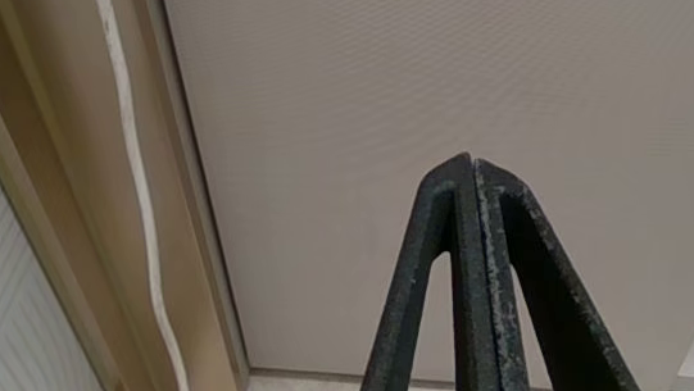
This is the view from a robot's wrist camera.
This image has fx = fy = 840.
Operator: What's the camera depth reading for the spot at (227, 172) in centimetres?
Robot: 65.1 cm
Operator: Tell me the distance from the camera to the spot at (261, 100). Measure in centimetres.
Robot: 58.9 cm
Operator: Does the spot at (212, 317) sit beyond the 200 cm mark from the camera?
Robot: no
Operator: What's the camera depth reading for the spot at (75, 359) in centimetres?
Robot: 65.9 cm
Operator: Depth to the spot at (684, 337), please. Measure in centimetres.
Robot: 73.1 cm
